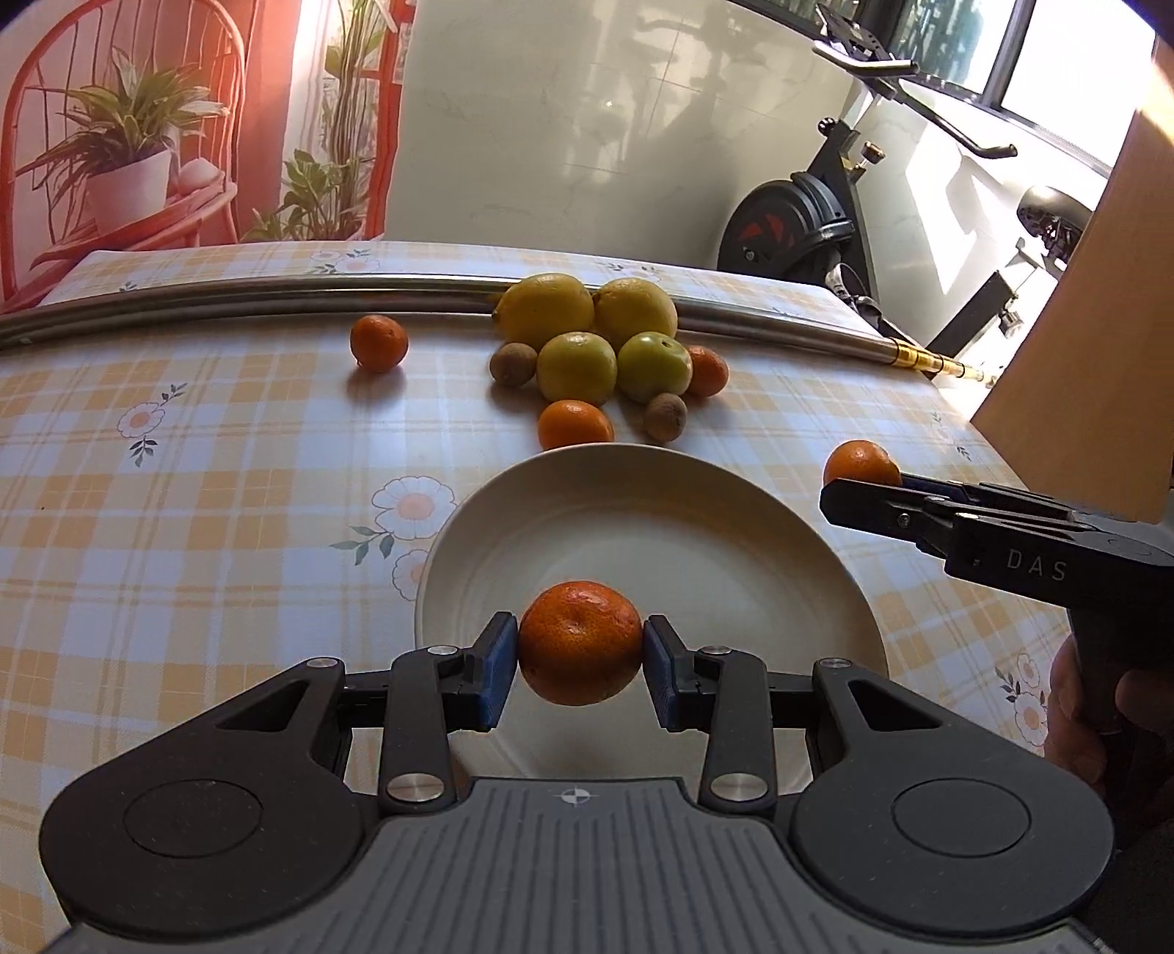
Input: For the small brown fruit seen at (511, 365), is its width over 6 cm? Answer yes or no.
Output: no
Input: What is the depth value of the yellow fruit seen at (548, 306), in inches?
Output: 12.8 in
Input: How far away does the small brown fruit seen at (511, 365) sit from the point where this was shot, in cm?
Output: 31.4 cm
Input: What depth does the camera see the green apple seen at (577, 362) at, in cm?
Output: 29.6 cm
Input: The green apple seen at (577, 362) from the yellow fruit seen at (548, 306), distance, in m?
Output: 0.056 m
